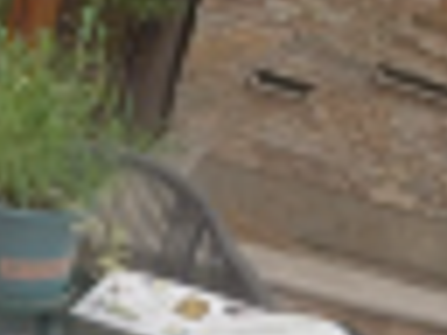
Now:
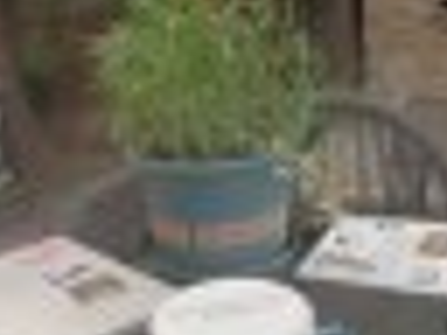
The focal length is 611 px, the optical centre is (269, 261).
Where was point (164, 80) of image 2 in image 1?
[1, 133]
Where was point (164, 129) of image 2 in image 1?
out of view
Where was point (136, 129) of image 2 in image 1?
out of view
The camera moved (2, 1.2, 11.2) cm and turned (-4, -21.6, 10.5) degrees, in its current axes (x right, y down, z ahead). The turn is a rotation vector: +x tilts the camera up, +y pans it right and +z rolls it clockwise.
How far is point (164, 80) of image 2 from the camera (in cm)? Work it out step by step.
Same point in image 1: (1, 133)
Lens distortion: too large to triangulate
Depth: about 47.9 cm
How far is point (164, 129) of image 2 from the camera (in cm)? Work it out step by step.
Same point in image 1: out of view, so can't triangulate
Depth: about 49.0 cm
